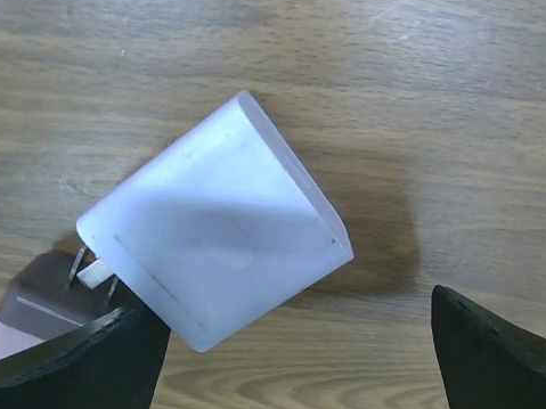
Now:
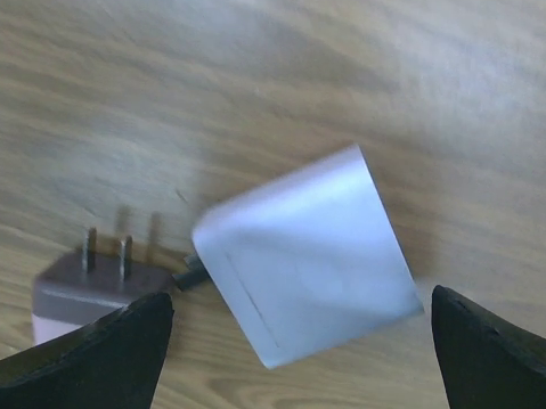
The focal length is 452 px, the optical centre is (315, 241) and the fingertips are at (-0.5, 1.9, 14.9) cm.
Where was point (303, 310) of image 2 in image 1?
[218, 282]
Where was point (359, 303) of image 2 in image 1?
[278, 264]
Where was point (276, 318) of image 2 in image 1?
[190, 297]
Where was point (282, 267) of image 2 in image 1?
[179, 239]
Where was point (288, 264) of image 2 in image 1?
[184, 235]
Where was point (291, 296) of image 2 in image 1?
[199, 270]
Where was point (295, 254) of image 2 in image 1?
[190, 222]
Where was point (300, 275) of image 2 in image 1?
[200, 244]
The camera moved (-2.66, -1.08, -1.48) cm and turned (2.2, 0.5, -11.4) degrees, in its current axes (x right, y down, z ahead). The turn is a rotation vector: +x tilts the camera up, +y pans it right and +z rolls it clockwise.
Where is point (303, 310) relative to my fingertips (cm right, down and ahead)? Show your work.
Same point in image 1: (218, 282)
Lens distortion: small
With the camera's turn undone = (218, 282) rotated by (-2.2, -0.5, 11.4) degrees = (206, 279)
Parallax in x = 206 − 303 = -97 px
Pixels from centre = 206 − 315 = -109 px
Depth = (focal length × move right − pixels from centre × move ahead) ÷ parallax = (452 × (-2.66) − (-109) × (-1.48)) ÷ (-97) = (-1202.32 − 161.32) ÷ (-97) = -1363.64 ÷ (-97) = 14.1 cm
Right of the camera = (x − centre x) × depth ÷ focal length = (303 − 315) × 14.1 ÷ 452 = -0.4 cm
Down from the camera = (y − centre y) × depth ÷ focal length = (310 − 241) × 14.1 ÷ 452 = 2.2 cm
From the fingertips = (right, down, depth) − fingertips = (-0.4, 2.2, 14.1) − (-0.5, 1.9, 14.9) = (0.1, 0.3, -0.8) cm
Would the fingertips close on that exact spot? yes
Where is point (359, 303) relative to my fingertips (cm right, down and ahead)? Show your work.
Same point in image 1: (278, 264)
Lens distortion: small
With the camera's turn undone = (278, 264) rotated by (-2.2, -0.5, 11.4) degrees = (268, 273)
Parallax in x = 268 − 359 = -91 px
Pixels from centre = 268 − 315 = -47 px
Depth = (focal length × move right − pixels from centre × move ahead) ÷ parallax = (452 × (-2.66) − (-47) × (-1.48)) ÷ (-91) = (-1202.32 − 69.56) ÷ (-91) = -1271.88 ÷ (-91) = 14.0 cm
Right of the camera = (x − centre x) × depth ÷ focal length = (359 − 315) × 14.0 ÷ 452 = 1.4 cm
Down from the camera = (y − centre y) × depth ÷ focal length = (303 − 241) × 14.0 ÷ 452 = 1.9 cm
From the fingertips = (right, down, depth) − fingertips = (1.4, 1.9, 14.0) − (-0.5, 1.9, 14.9) = (1.9, 0.0, -0.9) cm
Would the fingertips close on that exact spot? yes
